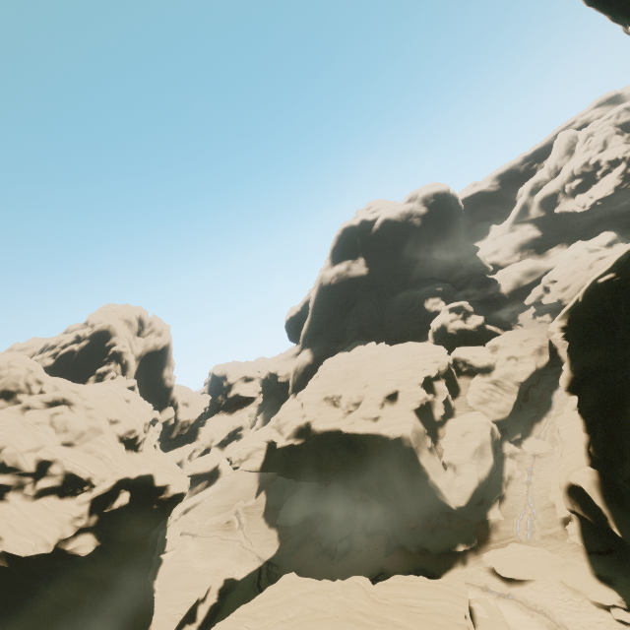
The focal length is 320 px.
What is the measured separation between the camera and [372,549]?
3634 cm

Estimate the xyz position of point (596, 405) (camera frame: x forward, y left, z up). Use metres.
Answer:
(19.61, -17.50, -5.61)

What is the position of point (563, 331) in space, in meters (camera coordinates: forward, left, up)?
(22.78, -17.98, -1.17)

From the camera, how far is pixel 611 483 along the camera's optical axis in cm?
2277

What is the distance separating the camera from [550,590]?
22984 millimetres

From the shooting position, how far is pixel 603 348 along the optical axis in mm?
19328

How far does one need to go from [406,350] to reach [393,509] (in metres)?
23.6

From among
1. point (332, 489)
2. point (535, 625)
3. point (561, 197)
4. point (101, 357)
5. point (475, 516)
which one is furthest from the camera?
point (561, 197)

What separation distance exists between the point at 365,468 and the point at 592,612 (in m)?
21.1

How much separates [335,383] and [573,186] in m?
65.5

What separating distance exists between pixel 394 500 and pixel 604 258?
48.5m

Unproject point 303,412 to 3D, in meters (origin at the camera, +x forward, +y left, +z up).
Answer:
(45.41, 1.63, -14.12)

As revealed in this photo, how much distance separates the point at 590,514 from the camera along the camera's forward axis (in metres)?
22.9

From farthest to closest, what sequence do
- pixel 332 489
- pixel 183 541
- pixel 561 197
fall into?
pixel 561 197
pixel 183 541
pixel 332 489

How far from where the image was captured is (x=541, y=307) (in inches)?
2251

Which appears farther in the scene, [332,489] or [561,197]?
[561,197]

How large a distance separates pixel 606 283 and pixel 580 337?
484 centimetres

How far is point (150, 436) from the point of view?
5200cm

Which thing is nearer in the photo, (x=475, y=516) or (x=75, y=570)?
(x=475, y=516)

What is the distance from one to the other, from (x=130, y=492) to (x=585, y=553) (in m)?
44.8

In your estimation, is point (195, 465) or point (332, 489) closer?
point (332, 489)

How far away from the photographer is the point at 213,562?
2074 inches

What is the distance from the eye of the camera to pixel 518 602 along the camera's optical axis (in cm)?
2305
